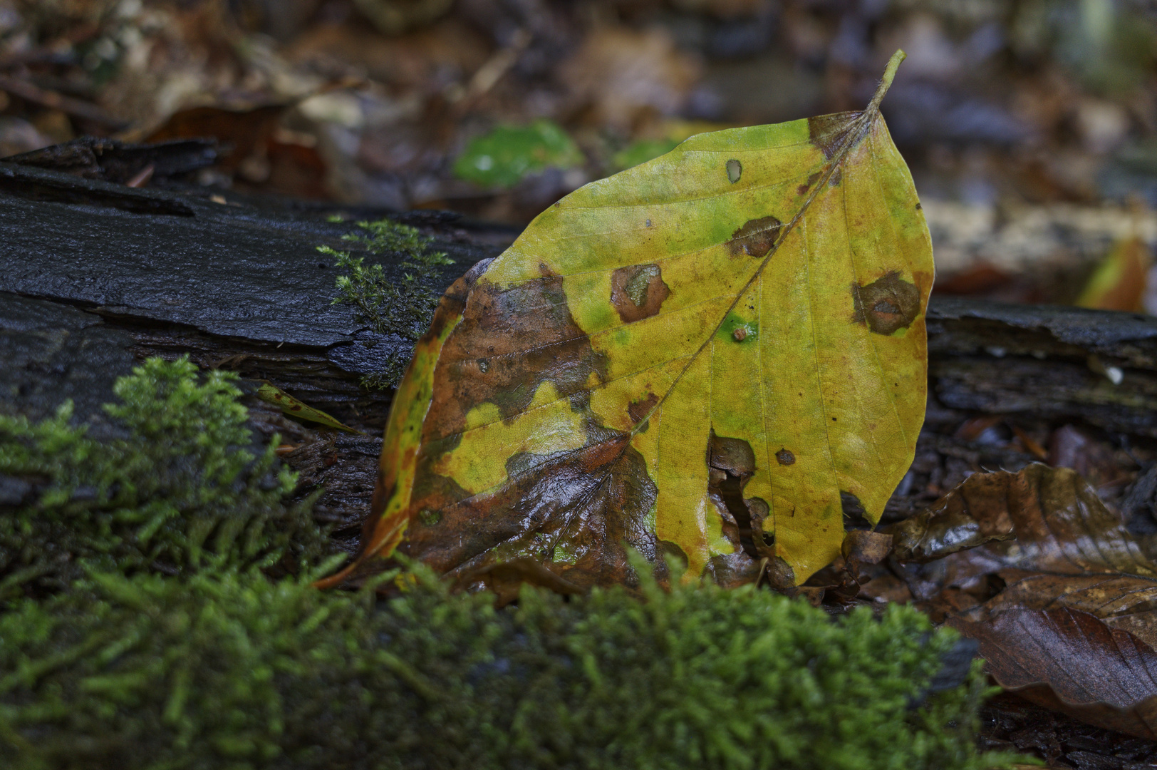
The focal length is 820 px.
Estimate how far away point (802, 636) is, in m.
0.071
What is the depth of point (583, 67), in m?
0.281
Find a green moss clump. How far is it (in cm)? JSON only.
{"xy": [387, 294], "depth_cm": 10.2}
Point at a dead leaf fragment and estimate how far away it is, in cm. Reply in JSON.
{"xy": [669, 373], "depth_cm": 9.2}
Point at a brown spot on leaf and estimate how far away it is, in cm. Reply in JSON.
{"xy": [546, 515], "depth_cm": 8.7}
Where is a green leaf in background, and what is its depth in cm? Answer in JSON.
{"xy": [516, 154], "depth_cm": 20.6}
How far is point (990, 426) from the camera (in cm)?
12.3
